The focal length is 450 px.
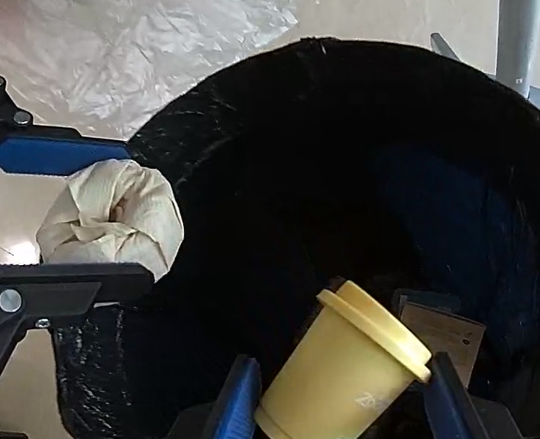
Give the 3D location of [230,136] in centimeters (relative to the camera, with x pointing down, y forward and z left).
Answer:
(-4.2, 22.7, 2.0)

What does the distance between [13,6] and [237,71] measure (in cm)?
25.8

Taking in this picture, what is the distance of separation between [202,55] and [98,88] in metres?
0.124

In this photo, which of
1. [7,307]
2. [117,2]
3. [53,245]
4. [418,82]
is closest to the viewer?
[7,307]

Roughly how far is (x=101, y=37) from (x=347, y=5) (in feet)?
2.875

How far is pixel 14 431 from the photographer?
3.324ft

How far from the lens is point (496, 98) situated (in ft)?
0.473

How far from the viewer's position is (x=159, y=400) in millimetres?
208

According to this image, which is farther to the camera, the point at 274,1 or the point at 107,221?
the point at 274,1

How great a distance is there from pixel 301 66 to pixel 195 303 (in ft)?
0.462

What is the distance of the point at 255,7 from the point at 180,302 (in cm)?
37.0

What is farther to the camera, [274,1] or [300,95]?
[274,1]

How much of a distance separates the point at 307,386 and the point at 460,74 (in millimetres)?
125

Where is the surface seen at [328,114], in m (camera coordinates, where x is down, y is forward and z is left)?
(-0.052, 0.218, -0.028)

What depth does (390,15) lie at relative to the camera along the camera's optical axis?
3.319 ft

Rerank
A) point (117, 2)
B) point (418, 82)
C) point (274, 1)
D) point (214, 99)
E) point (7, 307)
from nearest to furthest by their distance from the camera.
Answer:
point (7, 307) < point (418, 82) < point (214, 99) < point (117, 2) < point (274, 1)

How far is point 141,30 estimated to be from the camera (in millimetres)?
402

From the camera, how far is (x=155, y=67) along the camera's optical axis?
428 millimetres

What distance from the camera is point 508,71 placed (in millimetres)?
556

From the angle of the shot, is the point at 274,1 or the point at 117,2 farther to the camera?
the point at 274,1

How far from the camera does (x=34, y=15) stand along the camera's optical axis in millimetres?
323

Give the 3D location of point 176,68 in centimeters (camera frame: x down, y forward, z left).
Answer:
(-15.7, 44.6, 10.1)

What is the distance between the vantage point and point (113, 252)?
0.129 meters
